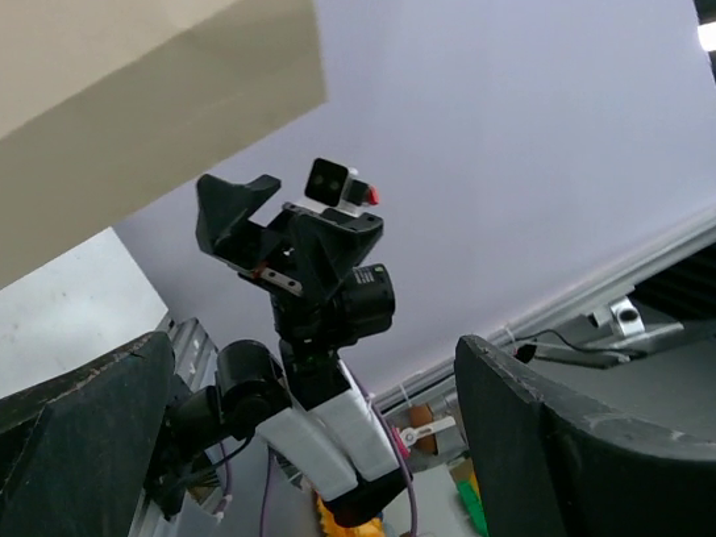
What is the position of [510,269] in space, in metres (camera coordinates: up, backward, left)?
(-0.001, -0.886, -0.256)

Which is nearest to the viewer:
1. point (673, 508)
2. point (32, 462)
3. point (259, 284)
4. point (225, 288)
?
point (673, 508)

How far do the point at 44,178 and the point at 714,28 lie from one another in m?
2.719

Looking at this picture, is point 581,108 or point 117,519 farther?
point 581,108

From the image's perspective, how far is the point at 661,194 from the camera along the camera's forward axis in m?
0.893

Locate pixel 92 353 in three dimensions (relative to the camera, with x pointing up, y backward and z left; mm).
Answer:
(-86, -507, 270)

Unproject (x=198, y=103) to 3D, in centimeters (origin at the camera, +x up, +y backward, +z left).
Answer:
(7.9, -24.4, 7.6)

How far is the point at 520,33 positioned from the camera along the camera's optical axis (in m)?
0.801

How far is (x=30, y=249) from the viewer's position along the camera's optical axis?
28.1cm

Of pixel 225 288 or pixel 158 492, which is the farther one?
pixel 225 288

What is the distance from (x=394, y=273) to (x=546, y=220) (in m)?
0.269

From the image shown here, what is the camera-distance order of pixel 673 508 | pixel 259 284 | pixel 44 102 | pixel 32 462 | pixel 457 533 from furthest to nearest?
pixel 457 533 > pixel 259 284 > pixel 44 102 > pixel 32 462 > pixel 673 508

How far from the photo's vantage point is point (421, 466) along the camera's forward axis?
68.14 inches

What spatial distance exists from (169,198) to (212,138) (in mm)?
545

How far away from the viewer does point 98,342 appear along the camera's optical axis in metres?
0.528

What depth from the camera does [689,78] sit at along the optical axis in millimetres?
854

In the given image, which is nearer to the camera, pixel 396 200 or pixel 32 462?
pixel 32 462

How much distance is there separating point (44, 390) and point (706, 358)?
3741mm

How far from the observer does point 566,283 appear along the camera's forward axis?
0.905 metres

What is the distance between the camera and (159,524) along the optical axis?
46.0 cm

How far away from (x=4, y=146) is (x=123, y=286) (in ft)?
1.623

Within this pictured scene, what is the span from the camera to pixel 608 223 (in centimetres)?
89.2

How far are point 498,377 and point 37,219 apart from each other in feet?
0.824
